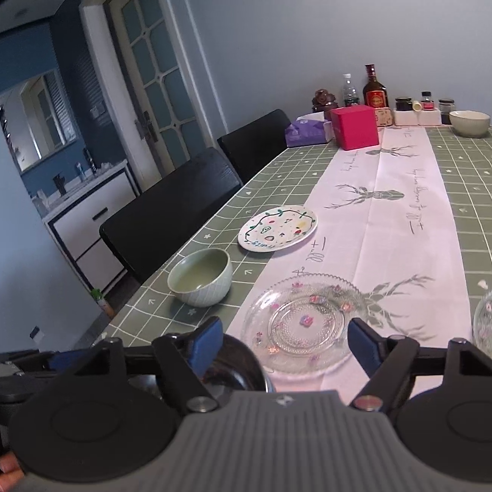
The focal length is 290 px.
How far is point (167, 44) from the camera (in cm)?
122.1
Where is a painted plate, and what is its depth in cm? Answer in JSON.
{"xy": [278, 228], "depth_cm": 51.5}
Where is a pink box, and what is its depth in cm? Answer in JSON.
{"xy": [357, 127], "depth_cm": 76.2}
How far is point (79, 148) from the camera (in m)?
1.748
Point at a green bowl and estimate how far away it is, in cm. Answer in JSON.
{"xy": [200, 276], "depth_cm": 42.9}
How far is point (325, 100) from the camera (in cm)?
96.7
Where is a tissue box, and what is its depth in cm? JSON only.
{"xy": [305, 133], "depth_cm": 90.1}
